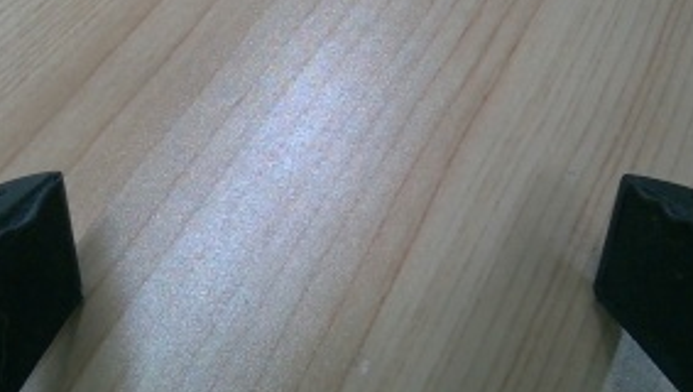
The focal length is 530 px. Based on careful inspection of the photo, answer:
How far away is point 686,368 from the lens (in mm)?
76

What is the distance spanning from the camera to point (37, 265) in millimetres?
70

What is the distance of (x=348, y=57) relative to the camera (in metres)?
0.116

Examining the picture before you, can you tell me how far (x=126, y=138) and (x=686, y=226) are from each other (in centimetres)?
9.5

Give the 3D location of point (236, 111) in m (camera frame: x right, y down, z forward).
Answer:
(-0.023, -0.017, 0.108)

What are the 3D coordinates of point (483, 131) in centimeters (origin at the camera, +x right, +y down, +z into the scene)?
(2.8, -1.3, 11.2)

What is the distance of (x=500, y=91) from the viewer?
116 millimetres

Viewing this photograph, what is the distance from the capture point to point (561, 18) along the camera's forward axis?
0.412 feet

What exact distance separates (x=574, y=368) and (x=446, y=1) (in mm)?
82

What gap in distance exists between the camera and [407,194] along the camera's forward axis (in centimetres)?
10.4

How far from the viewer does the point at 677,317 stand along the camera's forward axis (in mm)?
77

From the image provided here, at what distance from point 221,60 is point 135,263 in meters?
0.047

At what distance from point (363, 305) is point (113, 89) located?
0.221 ft

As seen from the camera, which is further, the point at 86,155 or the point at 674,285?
the point at 86,155

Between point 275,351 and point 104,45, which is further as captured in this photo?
point 104,45

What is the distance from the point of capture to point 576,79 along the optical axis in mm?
119

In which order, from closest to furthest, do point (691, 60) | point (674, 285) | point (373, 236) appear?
point (674, 285) < point (373, 236) < point (691, 60)

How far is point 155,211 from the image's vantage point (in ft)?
0.321

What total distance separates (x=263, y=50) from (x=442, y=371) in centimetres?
7.4

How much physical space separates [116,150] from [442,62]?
7.1cm

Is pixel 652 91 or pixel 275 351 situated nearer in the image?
pixel 275 351

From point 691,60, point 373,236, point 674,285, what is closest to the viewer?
point 674,285

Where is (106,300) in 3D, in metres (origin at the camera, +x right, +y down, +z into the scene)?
(-0.043, 0.019, 0.091)
